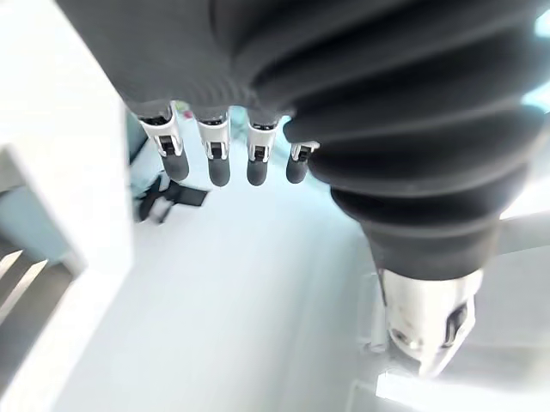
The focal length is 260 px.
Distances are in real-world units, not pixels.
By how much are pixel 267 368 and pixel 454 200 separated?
2.22m

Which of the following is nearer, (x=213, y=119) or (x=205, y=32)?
(x=205, y=32)

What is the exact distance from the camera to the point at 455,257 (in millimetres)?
83

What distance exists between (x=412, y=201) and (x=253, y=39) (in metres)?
0.06

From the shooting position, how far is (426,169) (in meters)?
0.06

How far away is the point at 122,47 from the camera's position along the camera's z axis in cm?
6.5

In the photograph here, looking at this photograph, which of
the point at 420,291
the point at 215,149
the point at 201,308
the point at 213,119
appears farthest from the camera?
the point at 201,308

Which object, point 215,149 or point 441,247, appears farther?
point 215,149

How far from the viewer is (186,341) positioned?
5.981 feet

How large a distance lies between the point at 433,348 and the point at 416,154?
0.455 feet

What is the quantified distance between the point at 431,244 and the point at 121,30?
100 mm

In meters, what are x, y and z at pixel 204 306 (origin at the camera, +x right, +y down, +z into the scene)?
(-0.590, 0.695, 1.941)

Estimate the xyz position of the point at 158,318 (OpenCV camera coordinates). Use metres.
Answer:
(-0.873, 0.731, 1.809)

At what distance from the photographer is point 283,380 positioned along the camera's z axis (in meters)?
1.96

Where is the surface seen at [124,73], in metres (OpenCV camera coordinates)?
(-0.047, -0.041, 0.075)

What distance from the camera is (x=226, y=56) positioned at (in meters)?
0.06

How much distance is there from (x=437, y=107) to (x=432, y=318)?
0.355 ft

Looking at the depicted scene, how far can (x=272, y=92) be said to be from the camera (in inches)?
2.55

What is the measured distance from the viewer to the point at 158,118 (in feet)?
0.37

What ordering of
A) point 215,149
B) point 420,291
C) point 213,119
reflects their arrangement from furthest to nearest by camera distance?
point 215,149 > point 213,119 > point 420,291

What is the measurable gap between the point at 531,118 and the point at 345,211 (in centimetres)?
5.3

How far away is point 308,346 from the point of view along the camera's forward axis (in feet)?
6.94

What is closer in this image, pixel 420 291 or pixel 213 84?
pixel 213 84
